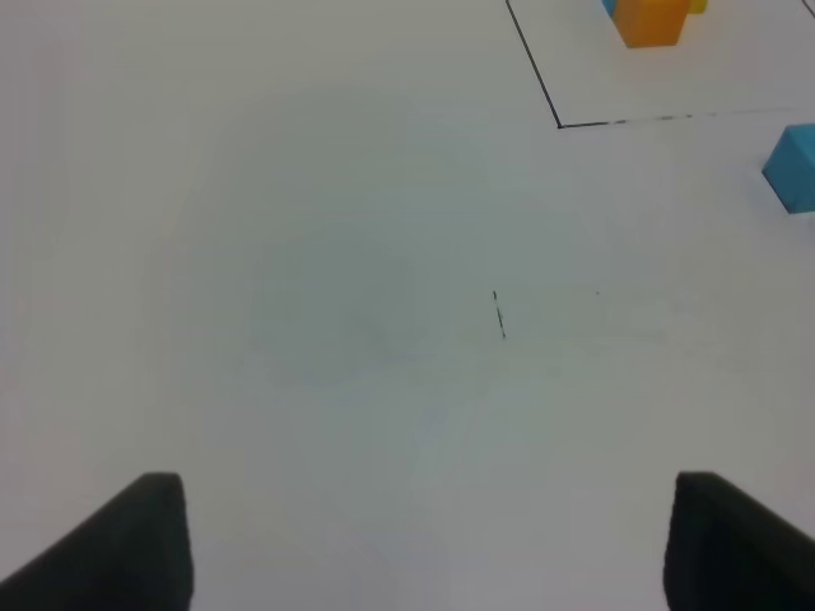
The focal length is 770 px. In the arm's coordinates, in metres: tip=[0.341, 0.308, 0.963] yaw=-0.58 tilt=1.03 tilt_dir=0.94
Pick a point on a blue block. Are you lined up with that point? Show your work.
Blue block: pixel (791, 166)
Spot straight below the gripper: below the picture
Error right in the picture ≈ 0.250 m
Error up in the picture ≈ 0.308 m
Picture right, in the arm's axes = (cos(yaw), sin(yaw)) = (cos(-0.58), sin(-0.58)) = (0.836, -0.548)
Picture up, in the arm's axes = (-sin(yaw), cos(yaw)) = (0.548, 0.836)
Move = error right · picture right + error up · picture up = 0.250 · (0.836, -0.548) + 0.308 · (0.548, 0.836) = (0.378, 0.120) m
Goal = tip + move = (0.341, 0.308) + (0.378, 0.120) = (0.719, 0.428) m
Length of the move = √(0.378² + 0.120²) = 0.397 m
Lined up (within 0.02 m)? 0.397 ≥ 0.02, so no
